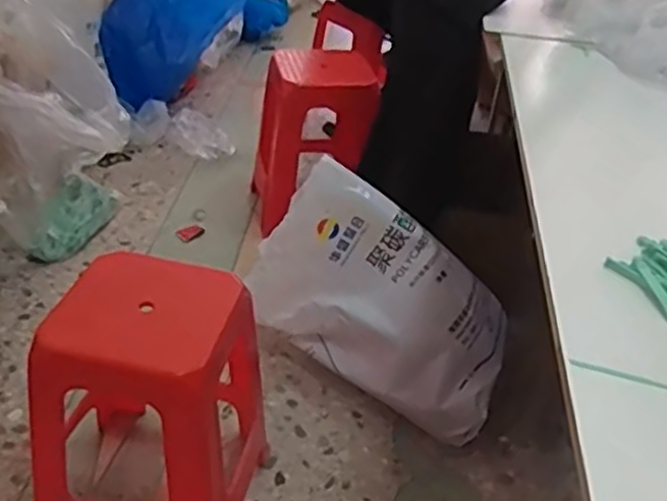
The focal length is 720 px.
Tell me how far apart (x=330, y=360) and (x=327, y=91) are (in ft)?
2.712

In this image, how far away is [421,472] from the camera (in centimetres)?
149.1

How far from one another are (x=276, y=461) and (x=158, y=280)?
52.1 cm

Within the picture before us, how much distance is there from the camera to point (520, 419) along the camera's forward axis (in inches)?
65.76

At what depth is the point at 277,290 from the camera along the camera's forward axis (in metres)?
1.617

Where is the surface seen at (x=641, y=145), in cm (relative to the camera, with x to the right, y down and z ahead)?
(54.8, -18.7, 131.2)

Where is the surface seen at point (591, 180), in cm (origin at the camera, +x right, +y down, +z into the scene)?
(49.4, -13.3, 140.6)

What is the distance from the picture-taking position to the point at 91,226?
209.9 cm

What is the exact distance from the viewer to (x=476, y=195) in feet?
5.805

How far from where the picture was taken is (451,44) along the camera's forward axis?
5.311 feet

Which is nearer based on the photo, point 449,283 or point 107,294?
point 107,294

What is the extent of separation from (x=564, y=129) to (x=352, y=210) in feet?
1.487

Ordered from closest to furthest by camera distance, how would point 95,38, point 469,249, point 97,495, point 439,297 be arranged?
1. point 97,495
2. point 439,297
3. point 469,249
4. point 95,38

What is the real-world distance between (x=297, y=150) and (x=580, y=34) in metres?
0.912

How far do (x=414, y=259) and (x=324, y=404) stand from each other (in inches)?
15.55

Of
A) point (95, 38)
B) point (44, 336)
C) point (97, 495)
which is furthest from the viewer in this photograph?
point (95, 38)

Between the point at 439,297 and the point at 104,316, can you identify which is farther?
the point at 439,297

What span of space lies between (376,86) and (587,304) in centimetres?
110.3

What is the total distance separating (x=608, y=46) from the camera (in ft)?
4.463

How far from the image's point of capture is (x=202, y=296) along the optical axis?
1.177m

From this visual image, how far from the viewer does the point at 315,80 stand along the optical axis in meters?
2.094

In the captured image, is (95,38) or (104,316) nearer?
(104,316)

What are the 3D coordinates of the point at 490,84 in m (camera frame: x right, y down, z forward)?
(0.339, -0.359, 1.594)
